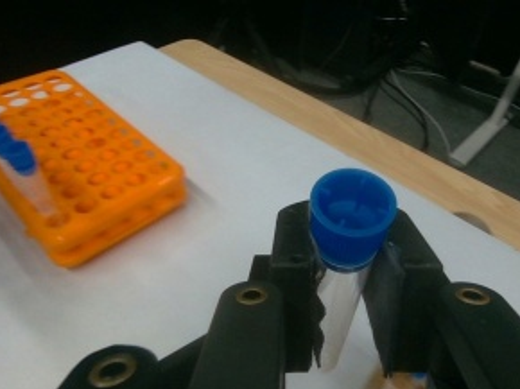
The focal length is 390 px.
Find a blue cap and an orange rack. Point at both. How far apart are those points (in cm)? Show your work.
Blue cap: pixel (352, 201), depth ≈ 8.8 cm
Orange rack: pixel (115, 181), depth ≈ 33.0 cm
Offset in the image plane ≈ 17.1 cm
Depth offset = 33.0 - 8.8 = 24.2 cm
Distance = √(offset in the image plane² + depth offset²) = √(17.1² + 24.2²) = 29.6 cm
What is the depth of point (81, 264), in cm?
32.7
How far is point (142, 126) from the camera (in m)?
0.459
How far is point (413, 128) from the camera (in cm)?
162.4
